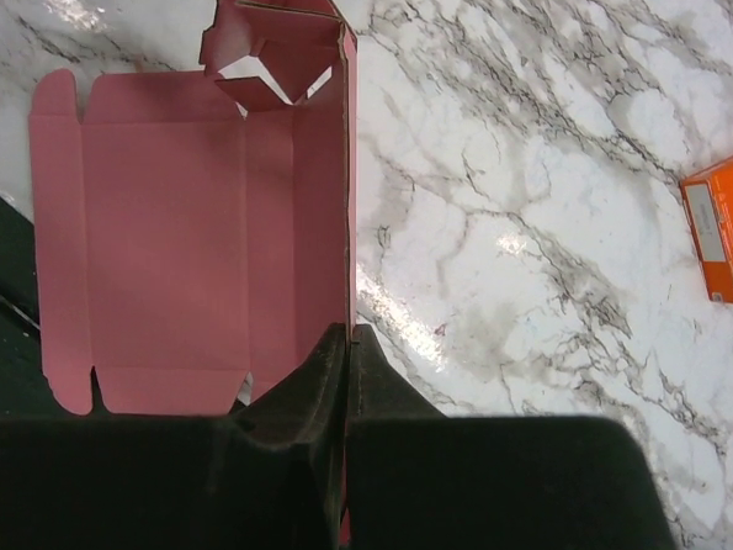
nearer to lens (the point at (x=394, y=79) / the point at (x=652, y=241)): The point at (x=394, y=79).
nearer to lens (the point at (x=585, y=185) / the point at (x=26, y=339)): The point at (x=26, y=339).
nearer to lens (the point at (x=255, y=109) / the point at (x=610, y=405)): The point at (x=255, y=109).
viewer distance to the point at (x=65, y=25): 23.3 centimeters.
